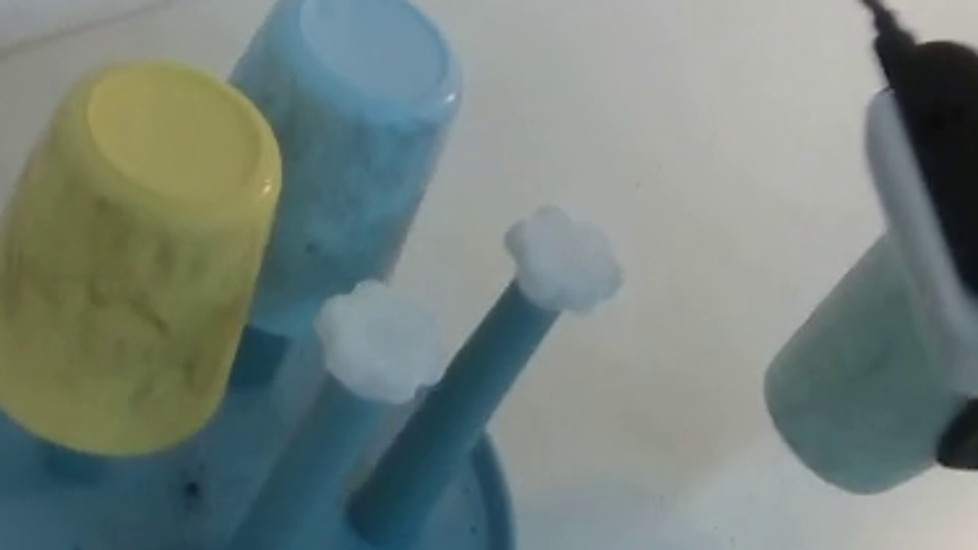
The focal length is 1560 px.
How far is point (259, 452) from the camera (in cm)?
51.2
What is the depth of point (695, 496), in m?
0.573
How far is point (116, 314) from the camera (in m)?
0.384
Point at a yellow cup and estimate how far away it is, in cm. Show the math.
Pixel: (108, 314)
Edges: (59, 441), (202, 74)
Size in pixels = √((202 - 59)² + (441 - 74)²) = 394 px
Actual size ≈ 10.3 cm
Depth = focal length · actual size / size in pixels = 1560 · 10.3 / 394 = 40.8 cm
